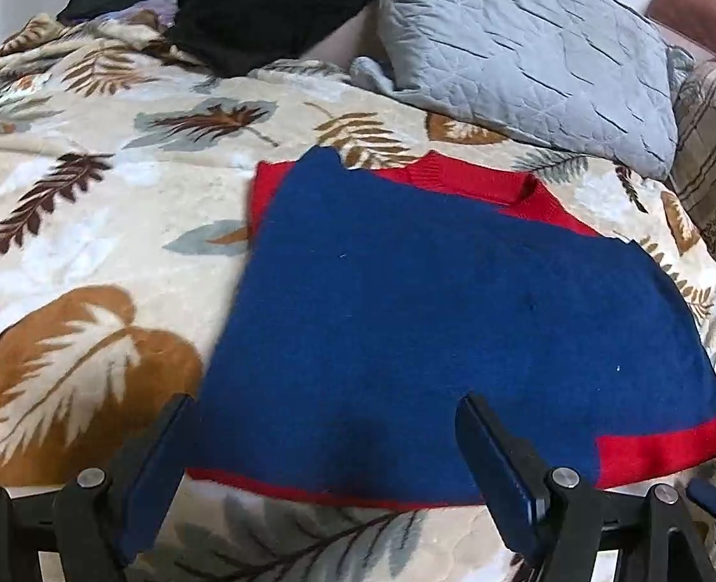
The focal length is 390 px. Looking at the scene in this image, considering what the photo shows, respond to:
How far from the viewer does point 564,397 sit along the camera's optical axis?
0.19m

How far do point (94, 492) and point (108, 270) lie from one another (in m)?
0.18

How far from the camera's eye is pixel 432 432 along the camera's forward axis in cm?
17.1

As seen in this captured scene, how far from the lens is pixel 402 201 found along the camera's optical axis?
28.7cm

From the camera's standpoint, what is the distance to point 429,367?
0.626ft

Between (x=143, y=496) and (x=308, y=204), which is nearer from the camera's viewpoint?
(x=143, y=496)

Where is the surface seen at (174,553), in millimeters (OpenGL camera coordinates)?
(-73, -109, -120)

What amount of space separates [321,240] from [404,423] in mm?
117

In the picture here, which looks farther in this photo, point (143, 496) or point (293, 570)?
point (293, 570)

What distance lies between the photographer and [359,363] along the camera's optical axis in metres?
0.18

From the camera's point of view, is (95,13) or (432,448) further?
(95,13)

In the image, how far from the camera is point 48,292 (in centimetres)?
17.9

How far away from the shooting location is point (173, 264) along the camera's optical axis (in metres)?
0.22

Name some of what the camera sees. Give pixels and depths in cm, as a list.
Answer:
- grey quilted pillow (518, 42): 41.7 cm
- leaf-patterned blanket (28, 252): 19.3 cm
- folded blue sweater (441, 316): 21.3 cm

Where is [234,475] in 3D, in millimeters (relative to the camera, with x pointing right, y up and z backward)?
(-51, -78, -145)

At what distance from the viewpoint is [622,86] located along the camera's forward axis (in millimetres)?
461

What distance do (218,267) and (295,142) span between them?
17.6cm

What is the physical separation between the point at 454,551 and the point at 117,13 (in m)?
0.83
